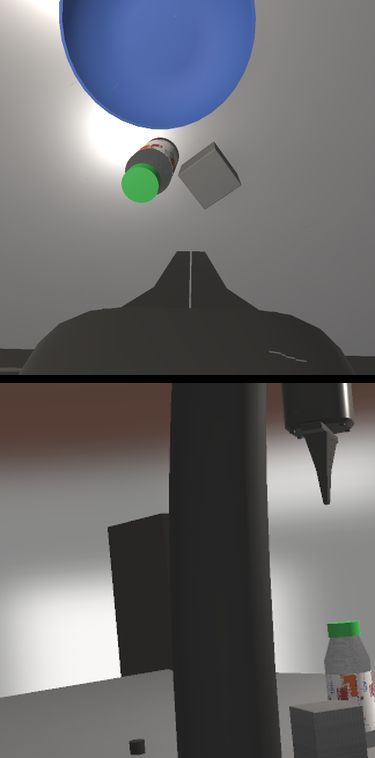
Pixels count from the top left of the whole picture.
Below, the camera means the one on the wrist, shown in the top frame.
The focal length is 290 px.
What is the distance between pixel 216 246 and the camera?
14.82 inches

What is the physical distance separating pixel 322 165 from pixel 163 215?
7.76 inches

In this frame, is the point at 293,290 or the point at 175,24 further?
the point at 293,290

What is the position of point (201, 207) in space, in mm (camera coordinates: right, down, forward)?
(18, 25, 361)

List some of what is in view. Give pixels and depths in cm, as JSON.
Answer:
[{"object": "bottle", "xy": [149, 170], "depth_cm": 23.1}, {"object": "cube", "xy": [209, 176], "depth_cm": 30.0}, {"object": "bowl", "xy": [158, 45], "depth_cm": 30.5}]

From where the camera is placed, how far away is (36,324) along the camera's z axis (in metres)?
0.433

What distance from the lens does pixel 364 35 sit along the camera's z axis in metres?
0.295

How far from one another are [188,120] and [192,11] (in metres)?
0.108

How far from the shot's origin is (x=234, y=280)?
0.391 m

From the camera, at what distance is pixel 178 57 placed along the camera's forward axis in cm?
30.8

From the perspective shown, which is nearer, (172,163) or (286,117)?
(172,163)

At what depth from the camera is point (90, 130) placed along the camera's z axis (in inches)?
13.39

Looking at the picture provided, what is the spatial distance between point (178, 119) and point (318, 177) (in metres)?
0.177

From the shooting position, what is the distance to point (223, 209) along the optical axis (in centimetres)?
36.0

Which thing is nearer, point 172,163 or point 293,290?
point 172,163

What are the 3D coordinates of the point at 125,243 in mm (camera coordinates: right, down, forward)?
(-81, 74, 383)

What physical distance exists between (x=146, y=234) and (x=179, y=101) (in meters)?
0.172

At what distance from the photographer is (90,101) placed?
0.330m
